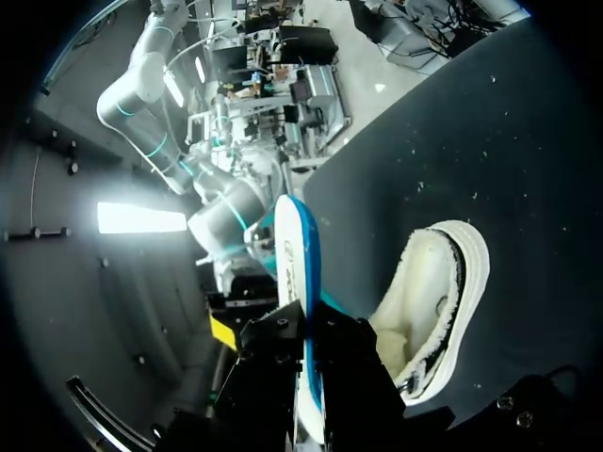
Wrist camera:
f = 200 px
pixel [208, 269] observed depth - 460.9 cm
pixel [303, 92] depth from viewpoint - 152.8 cm
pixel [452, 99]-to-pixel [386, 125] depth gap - 10.4 cm
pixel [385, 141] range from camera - 22.5 cm
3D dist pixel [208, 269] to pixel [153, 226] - 281.8 cm
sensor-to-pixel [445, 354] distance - 12.7 cm
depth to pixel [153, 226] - 204.3 cm
